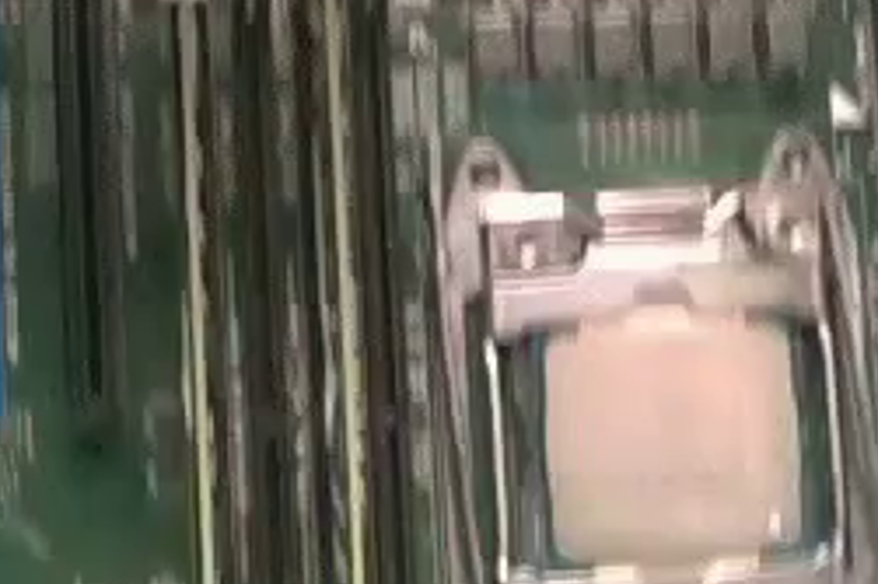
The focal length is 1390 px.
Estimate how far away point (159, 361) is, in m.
0.234
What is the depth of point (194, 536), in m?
0.232
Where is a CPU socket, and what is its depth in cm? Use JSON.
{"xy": [648, 337], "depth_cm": 23.5}
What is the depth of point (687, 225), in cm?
23.8
